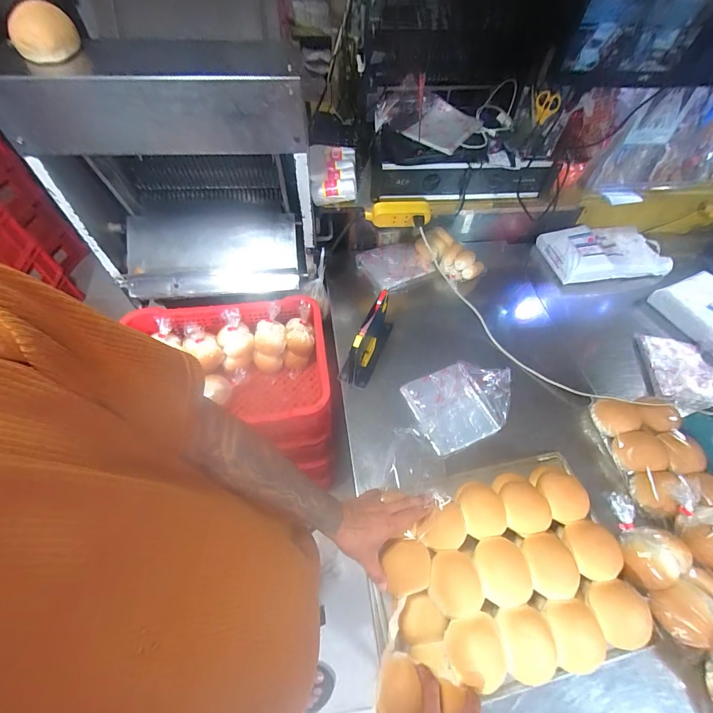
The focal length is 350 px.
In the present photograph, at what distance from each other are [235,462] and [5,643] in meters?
0.262

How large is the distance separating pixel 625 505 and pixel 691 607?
0.514ft

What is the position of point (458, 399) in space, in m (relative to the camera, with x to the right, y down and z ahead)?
(0.237, 0.100, 0.808)

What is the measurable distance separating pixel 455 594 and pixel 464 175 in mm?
888

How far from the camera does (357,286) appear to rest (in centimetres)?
106.2

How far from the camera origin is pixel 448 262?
998 millimetres

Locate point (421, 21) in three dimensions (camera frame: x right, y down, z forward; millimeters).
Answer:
(133, -680, 710)

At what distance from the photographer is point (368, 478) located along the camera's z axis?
2.395ft

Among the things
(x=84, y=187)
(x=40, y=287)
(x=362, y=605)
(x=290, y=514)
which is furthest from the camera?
(x=362, y=605)

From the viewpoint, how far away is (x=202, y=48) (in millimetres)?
777

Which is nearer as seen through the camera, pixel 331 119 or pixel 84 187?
pixel 84 187

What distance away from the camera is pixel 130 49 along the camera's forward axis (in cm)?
80.6

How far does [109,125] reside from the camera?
67.6 cm

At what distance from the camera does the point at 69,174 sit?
87.5cm

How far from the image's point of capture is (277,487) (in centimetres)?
45.6

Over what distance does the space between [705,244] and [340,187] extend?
1247 mm

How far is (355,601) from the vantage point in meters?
1.221

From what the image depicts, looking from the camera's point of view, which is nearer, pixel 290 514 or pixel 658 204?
pixel 290 514

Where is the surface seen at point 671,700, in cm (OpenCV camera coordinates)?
(49.7, 54.2, 54.6)

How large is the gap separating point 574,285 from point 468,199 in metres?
0.427

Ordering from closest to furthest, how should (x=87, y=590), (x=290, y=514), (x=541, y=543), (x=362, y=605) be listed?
(x=87, y=590)
(x=290, y=514)
(x=541, y=543)
(x=362, y=605)

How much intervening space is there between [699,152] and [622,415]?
2.601 feet

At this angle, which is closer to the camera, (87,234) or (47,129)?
(47,129)
